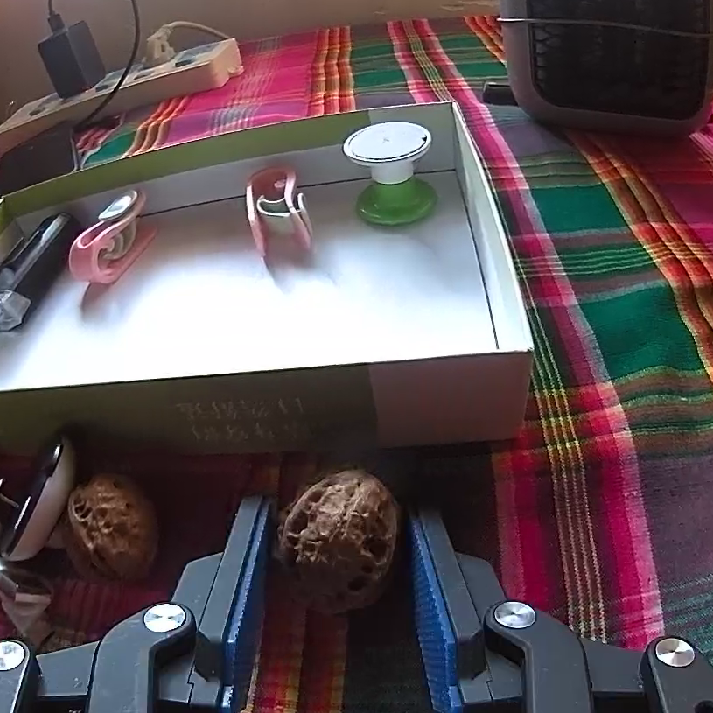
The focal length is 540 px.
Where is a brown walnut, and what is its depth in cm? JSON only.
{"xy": [337, 541], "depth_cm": 10.3}
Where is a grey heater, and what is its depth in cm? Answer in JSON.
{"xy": [608, 16], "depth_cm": 18.7}
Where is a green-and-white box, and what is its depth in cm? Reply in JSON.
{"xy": [249, 418], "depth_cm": 13.6}
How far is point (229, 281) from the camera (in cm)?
20.5
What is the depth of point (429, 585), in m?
0.09
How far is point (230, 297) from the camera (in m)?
0.20
